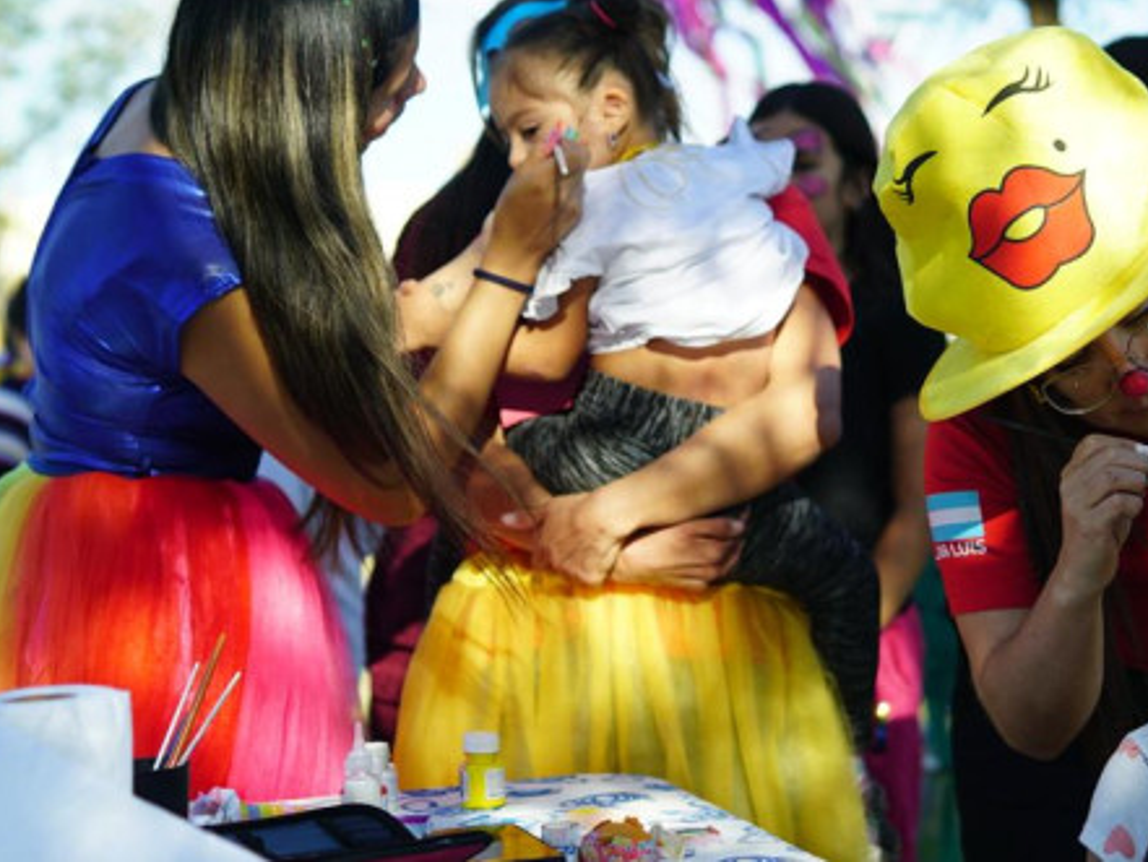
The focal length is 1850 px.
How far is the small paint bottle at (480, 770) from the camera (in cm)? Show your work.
Edges: (483, 730), (483, 810)
Real size ~ 8.5 cm
Size in pixels = 810 - 730 = 80 px
Distance = focal length * real size / size in pixels = 1850 * 8.5 / 80 = 196.6 cm
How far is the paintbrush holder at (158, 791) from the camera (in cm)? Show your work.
Edges: (180, 766), (180, 817)
Real size ~ 4.5 cm
Size in pixels = 817 - 766 = 51 px
Distance = focal length * real size / size in pixels = 1850 * 4.5 / 51 = 163.2 cm
